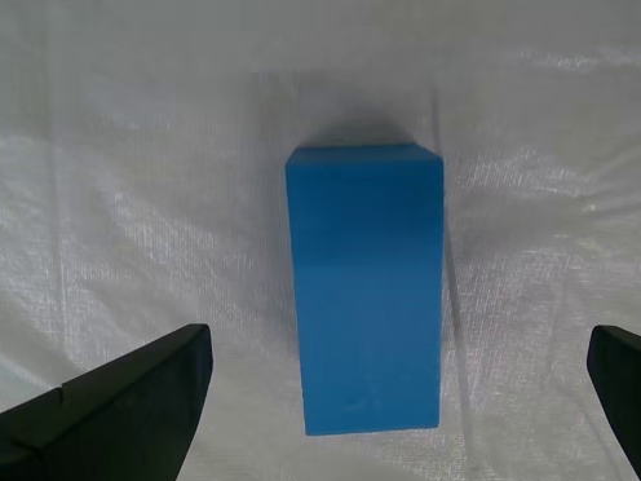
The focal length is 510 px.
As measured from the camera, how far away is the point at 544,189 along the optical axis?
6.49 inches

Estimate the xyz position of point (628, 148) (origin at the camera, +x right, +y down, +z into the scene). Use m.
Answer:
(0.101, -0.030, 0.161)

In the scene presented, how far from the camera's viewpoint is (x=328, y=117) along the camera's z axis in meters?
0.160

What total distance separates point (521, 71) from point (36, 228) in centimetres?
16.3

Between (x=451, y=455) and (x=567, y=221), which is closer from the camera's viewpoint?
(x=567, y=221)

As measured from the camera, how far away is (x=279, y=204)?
168mm

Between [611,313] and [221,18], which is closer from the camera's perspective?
[221,18]

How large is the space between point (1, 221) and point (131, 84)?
6.3 cm

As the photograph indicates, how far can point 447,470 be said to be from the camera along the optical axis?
19.6 cm

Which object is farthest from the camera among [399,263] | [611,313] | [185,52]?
[611,313]

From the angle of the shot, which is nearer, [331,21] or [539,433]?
[331,21]

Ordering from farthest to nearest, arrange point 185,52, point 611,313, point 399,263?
point 611,313
point 185,52
point 399,263

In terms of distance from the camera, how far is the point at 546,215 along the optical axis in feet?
0.549

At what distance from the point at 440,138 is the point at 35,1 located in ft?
0.409

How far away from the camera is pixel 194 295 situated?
0.578ft

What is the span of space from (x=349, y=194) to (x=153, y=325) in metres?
0.092

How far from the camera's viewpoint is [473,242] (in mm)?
170

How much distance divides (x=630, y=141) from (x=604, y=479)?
0.451 feet

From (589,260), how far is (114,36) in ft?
0.556

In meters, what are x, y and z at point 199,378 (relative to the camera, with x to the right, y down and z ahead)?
(-0.024, 0.027, 0.099)

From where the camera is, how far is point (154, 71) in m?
0.157

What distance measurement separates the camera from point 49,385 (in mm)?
184

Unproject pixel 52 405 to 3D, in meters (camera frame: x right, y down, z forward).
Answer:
(-0.036, 0.022, 0.069)
